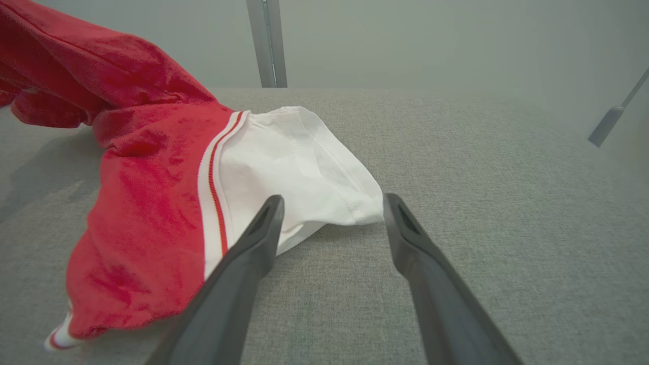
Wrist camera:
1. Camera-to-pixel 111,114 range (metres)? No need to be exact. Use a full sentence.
The distance from the camera to pixel 111,114 is 0.20 m.
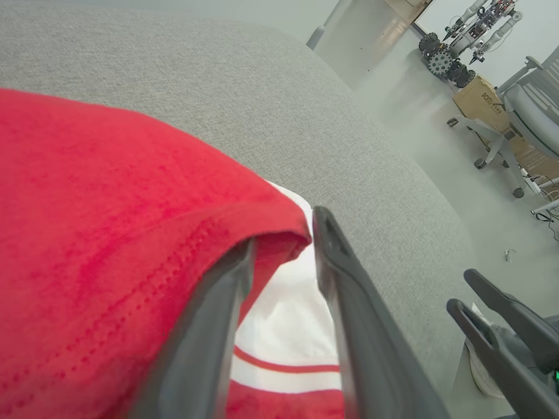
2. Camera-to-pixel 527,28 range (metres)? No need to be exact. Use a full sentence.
The distance from the camera to pixel 527,28 is 2.64 m.
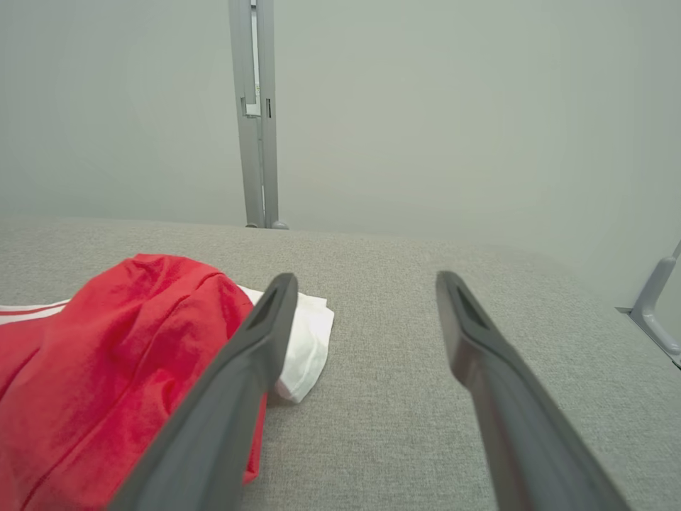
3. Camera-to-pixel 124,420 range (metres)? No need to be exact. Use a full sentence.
The distance from the camera to pixel 124,420 is 0.16 m.
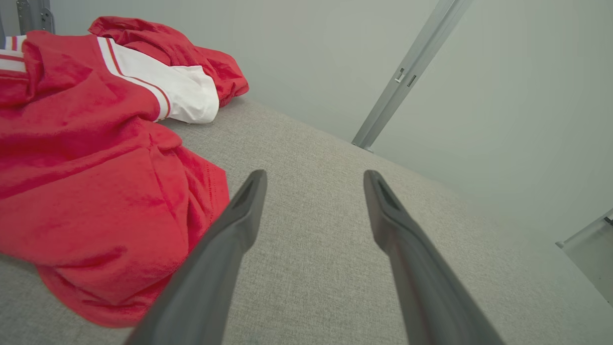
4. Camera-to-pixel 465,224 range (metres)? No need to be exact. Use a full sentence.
The distance from the camera to pixel 465,224 is 0.40 m.
